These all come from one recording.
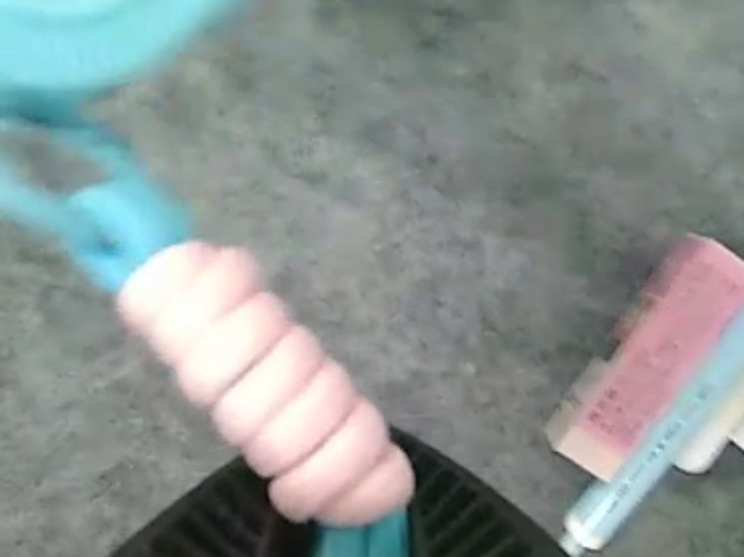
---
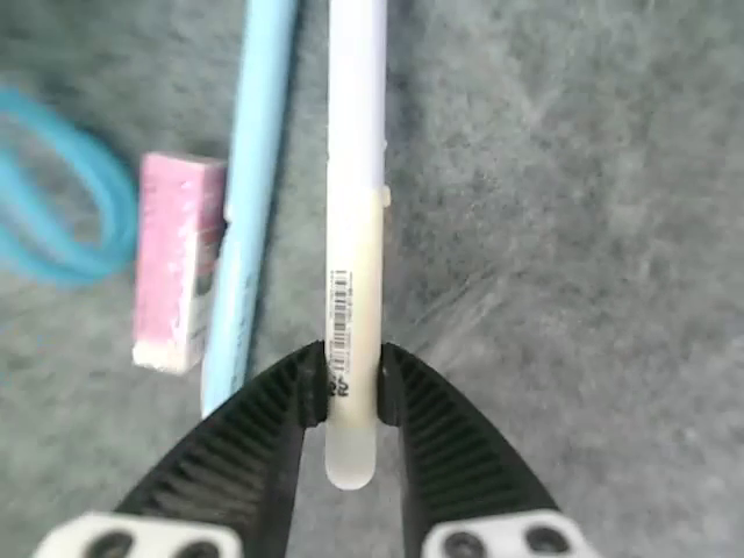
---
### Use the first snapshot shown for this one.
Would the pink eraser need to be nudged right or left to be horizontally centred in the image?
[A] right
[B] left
B

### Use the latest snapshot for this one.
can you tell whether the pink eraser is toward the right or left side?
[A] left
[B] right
A

